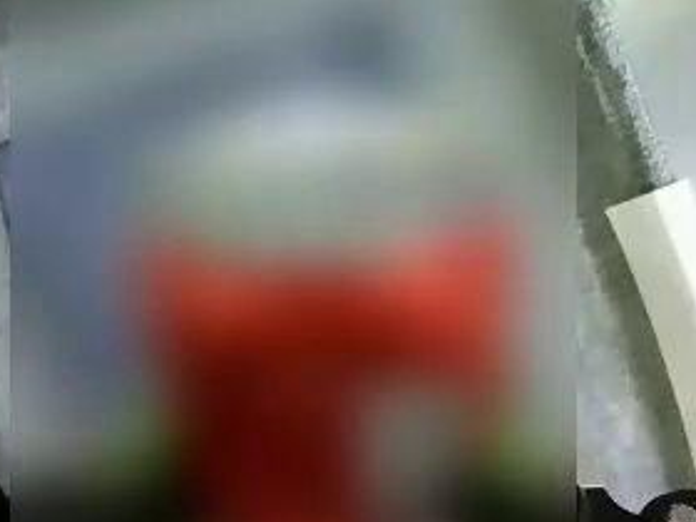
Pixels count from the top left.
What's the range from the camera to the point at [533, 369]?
From the viewpoint of this photo, the point at [533, 369] is 10.1 cm away.
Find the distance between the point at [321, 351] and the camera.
Measured from the camera, the point at [321, 351] is 10.0 cm away.
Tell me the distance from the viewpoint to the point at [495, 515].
From where the picture was taken, the point at [495, 515] is about 9.8 cm away.
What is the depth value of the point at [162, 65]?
The camera sees the point at [162, 65] at a depth of 10.1 cm.
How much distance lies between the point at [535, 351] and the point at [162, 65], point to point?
Straight-line distance, the point at [535, 351] to the point at [162, 65]: 5.4 cm.
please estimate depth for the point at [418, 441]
From the lens, the point at [418, 441] is about 9.9 cm away.
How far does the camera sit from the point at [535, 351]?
The point at [535, 351] appears at a camera distance of 10.2 cm.
